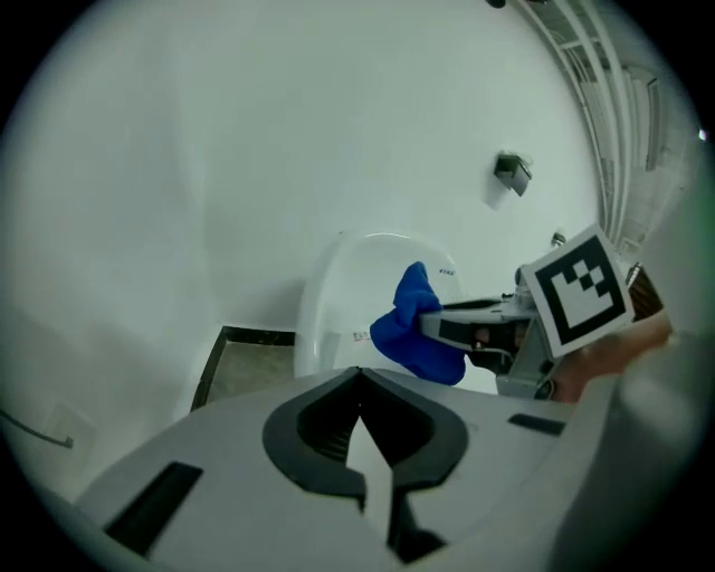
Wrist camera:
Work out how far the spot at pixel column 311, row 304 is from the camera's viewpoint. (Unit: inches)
Around 10.3 in.
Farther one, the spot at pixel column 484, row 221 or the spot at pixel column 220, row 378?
The spot at pixel column 484, row 221.
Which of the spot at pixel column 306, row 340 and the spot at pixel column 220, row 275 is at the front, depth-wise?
The spot at pixel column 306, row 340.
